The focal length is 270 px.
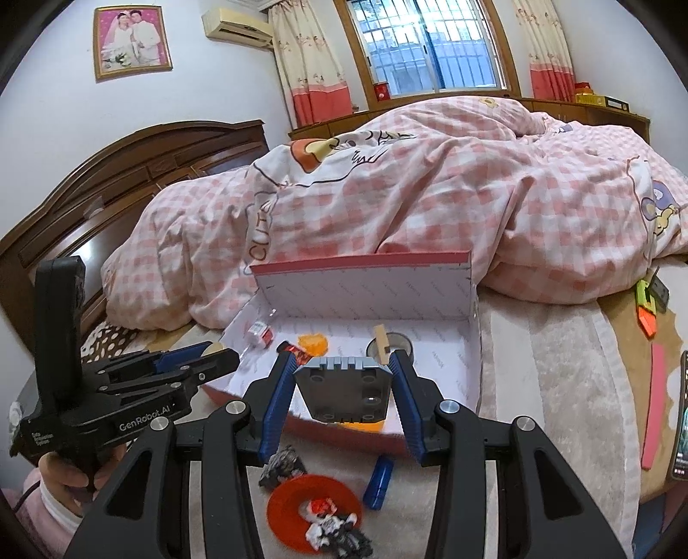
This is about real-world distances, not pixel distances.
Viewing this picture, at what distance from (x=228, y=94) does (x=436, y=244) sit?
2061 millimetres

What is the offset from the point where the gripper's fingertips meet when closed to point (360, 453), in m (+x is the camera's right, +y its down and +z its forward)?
(0.012, 0.104, 0.065)

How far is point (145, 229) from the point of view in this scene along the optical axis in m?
0.420

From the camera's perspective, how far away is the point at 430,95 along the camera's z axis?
2014 millimetres

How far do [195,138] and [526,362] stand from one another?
1.746 meters

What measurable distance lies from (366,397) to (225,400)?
0.200 meters

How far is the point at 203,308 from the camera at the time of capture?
39.2 cm

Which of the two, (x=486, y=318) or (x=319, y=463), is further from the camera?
(x=486, y=318)

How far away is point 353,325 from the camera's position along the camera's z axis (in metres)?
0.326

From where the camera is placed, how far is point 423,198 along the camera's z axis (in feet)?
0.900

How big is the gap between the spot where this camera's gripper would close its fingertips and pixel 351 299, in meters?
0.193

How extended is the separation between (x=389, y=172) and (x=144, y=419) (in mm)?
325

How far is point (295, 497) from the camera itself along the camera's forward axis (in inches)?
5.80

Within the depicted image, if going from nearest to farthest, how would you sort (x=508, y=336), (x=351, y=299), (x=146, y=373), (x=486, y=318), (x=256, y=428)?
1. (x=256, y=428)
2. (x=146, y=373)
3. (x=508, y=336)
4. (x=486, y=318)
5. (x=351, y=299)

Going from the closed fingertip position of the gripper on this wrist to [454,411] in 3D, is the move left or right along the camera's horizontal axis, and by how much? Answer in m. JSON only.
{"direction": "right", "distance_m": 0.032}

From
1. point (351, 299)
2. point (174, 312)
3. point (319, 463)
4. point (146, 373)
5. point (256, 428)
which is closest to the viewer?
point (256, 428)

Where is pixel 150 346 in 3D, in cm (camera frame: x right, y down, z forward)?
(-40.3, 11.9, 43.2)

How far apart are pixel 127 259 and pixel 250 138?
1.667 meters

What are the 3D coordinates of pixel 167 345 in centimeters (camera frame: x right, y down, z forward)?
(-34.5, 11.0, 42.3)

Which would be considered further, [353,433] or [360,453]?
[360,453]

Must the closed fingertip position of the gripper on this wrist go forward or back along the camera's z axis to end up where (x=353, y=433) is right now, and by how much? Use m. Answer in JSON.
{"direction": "forward", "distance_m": 0.039}

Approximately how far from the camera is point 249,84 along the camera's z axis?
160.6cm

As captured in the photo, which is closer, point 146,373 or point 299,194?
point 146,373

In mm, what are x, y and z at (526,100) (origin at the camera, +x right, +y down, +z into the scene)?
(1581, -1637, 1436)

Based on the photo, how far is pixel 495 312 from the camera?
27.4 centimetres

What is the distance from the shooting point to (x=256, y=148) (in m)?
1.735

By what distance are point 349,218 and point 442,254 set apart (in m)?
0.125
